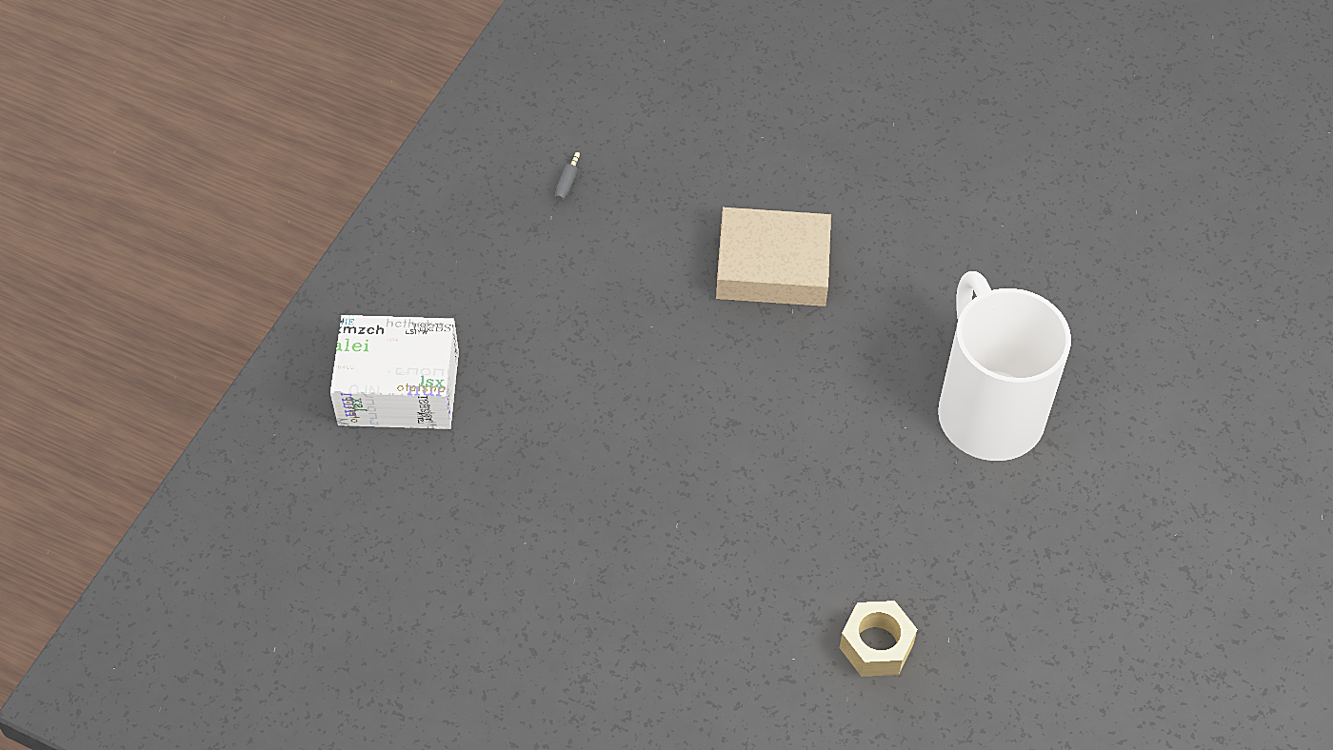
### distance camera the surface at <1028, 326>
1.25 m

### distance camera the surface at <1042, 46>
1.46 m

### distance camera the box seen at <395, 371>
1.25 m

